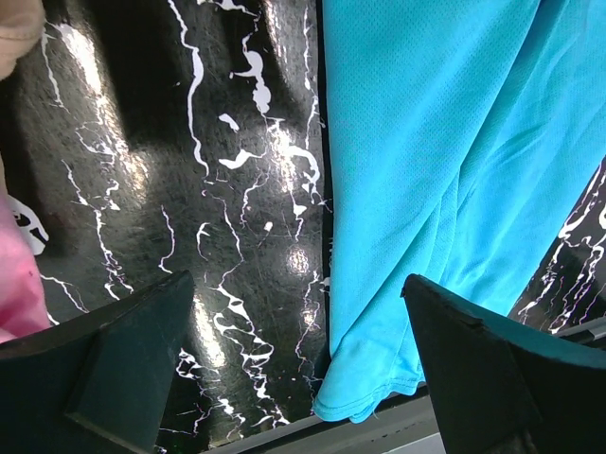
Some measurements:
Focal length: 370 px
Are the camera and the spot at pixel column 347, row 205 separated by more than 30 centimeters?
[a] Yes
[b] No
b

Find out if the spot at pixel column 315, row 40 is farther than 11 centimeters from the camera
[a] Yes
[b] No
a

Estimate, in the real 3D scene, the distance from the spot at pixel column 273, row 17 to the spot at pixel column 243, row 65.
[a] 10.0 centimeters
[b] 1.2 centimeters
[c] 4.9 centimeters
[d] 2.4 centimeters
d

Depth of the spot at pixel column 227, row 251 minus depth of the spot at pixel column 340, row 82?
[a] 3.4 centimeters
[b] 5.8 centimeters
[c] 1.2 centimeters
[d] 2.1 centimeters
b

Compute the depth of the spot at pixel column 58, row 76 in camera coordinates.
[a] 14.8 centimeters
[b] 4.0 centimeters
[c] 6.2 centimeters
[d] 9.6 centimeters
a

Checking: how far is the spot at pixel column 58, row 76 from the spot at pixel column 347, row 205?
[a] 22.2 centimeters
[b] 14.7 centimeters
b

